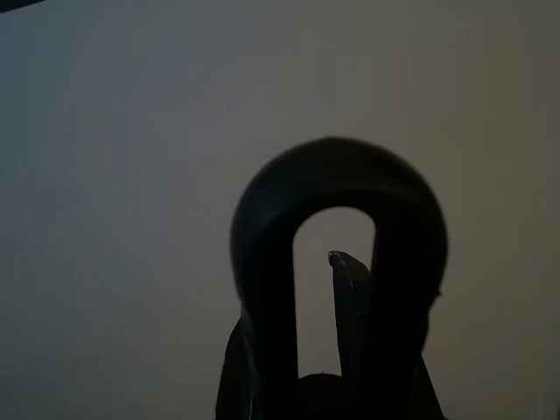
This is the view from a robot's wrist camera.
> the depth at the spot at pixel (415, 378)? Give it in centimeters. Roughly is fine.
7 cm.
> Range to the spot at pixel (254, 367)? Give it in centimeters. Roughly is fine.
Close to 8 cm.
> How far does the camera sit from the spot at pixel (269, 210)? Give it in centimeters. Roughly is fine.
Somewhere near 14 cm.
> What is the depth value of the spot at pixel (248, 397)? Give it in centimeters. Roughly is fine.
It's roughly 7 cm from the lens.
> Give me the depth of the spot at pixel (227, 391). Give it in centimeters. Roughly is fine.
Estimated at 7 cm.
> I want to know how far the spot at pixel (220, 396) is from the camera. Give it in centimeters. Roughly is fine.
Approximately 7 cm.
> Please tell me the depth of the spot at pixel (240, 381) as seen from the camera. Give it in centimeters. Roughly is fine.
Maybe 7 cm.
